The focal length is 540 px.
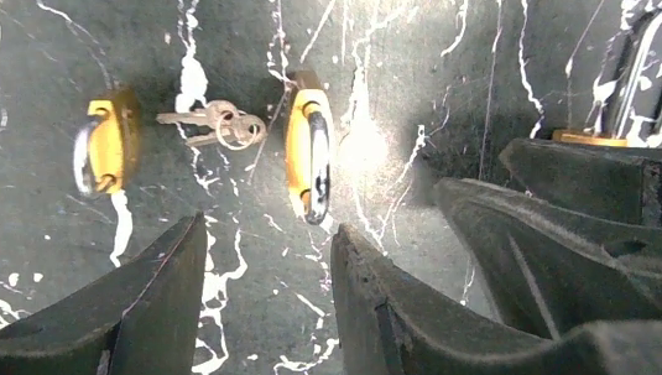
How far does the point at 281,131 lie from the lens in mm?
228

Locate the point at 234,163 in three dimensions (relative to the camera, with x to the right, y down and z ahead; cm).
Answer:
(-4.3, -1.0, 23.2)

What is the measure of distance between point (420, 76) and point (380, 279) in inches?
5.74

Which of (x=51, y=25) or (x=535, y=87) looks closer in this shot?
(x=51, y=25)

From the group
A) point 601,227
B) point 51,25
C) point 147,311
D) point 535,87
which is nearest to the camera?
point 147,311

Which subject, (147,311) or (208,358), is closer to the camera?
(147,311)

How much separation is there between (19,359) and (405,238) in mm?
220

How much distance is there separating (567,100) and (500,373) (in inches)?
8.43

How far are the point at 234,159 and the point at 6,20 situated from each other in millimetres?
109

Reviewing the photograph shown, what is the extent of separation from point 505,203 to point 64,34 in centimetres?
17.9

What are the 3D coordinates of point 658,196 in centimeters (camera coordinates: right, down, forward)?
(10.5, 0.2, 18.4)

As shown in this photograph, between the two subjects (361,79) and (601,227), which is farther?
(361,79)

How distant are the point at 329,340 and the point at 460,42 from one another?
153 mm

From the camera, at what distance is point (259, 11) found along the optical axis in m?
0.209

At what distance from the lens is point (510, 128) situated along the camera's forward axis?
9.39 inches

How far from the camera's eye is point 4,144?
21.8 cm

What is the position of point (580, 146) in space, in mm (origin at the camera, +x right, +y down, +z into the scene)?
(90, -15, 204)

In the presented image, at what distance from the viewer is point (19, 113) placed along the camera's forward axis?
21.4cm

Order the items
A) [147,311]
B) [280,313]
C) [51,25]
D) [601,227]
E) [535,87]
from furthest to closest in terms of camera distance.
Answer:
[280,313] → [535,87] → [51,25] → [601,227] → [147,311]

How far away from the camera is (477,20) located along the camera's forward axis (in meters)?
0.220

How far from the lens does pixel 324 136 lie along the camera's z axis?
16.5 centimetres

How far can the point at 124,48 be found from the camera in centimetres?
20.9

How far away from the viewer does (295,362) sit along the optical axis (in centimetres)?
27.4
